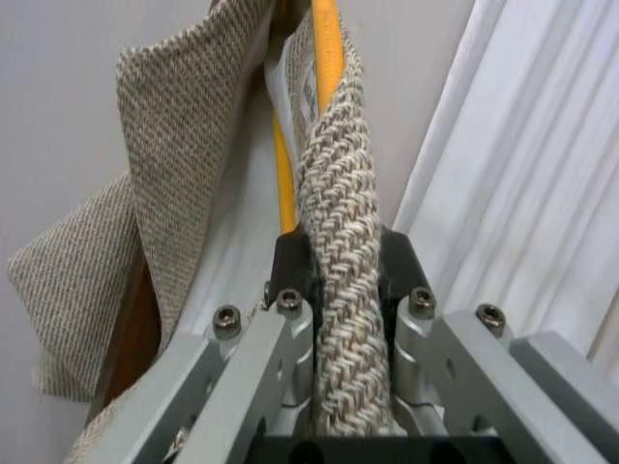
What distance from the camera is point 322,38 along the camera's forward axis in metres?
0.13

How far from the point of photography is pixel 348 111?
11.6 centimetres

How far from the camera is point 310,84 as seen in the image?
0.469 feet

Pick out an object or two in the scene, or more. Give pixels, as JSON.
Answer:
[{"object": "knitted cardigan", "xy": [343, 174]}]

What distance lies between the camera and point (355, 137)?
11.3cm
